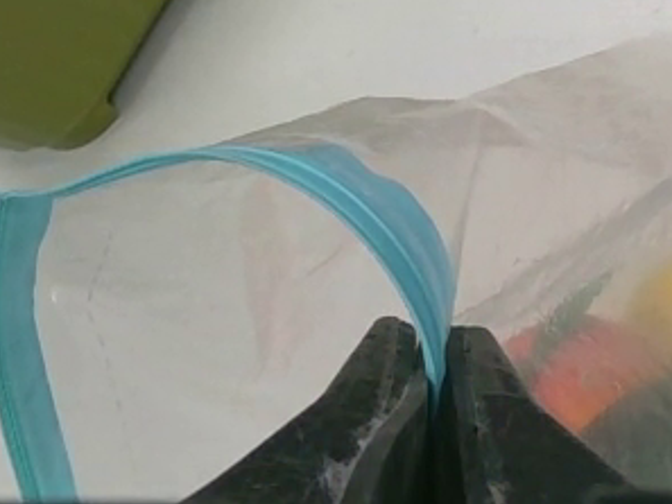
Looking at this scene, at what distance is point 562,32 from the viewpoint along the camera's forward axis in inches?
16.68

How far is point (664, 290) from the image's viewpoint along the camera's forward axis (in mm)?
353

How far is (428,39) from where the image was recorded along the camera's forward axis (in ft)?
1.530

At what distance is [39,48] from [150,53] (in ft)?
0.260

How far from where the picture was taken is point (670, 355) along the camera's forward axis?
343 millimetres

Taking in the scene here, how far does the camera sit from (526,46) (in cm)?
43.4

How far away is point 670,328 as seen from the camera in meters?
0.346

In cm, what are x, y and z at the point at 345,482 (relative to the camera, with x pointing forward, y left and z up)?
(8.6, -0.1, -2.0)

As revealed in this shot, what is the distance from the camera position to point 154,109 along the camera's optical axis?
1.858 feet

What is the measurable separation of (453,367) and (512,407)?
1.5cm

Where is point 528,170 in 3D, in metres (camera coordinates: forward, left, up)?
(0.407, -0.082, 0.035)

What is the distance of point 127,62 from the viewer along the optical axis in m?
0.573

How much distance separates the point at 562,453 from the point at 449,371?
0.029 metres
